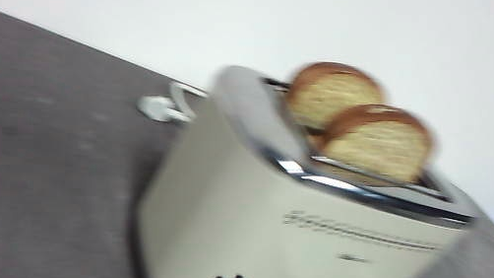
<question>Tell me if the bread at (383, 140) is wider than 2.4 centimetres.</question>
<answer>yes</answer>
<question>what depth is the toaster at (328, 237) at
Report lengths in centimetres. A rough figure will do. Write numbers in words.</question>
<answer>thirty-two centimetres</answer>
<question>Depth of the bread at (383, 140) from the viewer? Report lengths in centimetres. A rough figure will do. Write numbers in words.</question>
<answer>thirty-two centimetres</answer>
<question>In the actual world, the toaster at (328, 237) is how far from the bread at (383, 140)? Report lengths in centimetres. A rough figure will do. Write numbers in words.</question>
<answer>eight centimetres</answer>
